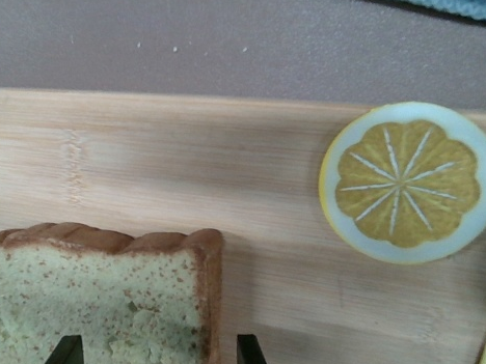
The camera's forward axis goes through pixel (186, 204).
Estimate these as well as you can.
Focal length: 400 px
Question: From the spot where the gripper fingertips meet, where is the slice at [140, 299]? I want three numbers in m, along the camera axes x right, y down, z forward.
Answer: (-0.009, -0.019, 0.010)

